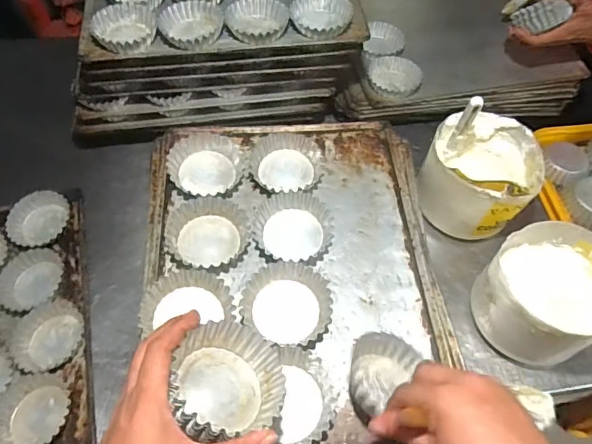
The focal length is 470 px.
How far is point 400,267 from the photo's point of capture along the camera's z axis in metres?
0.578

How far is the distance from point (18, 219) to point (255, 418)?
0.598 m

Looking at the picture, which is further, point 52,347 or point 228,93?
point 228,93

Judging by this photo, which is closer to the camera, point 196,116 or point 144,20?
point 144,20

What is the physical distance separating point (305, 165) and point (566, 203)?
49.8cm

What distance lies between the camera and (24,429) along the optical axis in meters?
0.625

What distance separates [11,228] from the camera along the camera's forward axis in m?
0.779

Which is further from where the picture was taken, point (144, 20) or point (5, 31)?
point (5, 31)

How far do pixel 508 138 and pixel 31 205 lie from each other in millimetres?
805

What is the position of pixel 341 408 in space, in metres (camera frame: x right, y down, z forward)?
(0.048, 0.194, 0.492)

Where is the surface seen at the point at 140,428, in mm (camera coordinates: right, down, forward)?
(-108, 144, 331)

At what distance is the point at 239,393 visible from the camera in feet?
1.345

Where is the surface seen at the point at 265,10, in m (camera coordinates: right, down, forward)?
(-0.050, -0.346, 0.758)

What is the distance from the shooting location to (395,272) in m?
0.575

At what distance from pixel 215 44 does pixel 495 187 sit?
478mm

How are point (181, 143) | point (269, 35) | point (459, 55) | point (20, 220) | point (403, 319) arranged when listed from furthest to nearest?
point (459, 55)
point (20, 220)
point (269, 35)
point (181, 143)
point (403, 319)

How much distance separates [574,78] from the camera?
904 millimetres

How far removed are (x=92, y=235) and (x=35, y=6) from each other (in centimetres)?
85.4

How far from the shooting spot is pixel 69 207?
0.797 metres

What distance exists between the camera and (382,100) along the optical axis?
0.865 metres

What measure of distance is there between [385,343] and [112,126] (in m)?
0.608

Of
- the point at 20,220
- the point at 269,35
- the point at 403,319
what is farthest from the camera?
the point at 20,220

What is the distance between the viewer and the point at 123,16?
742mm
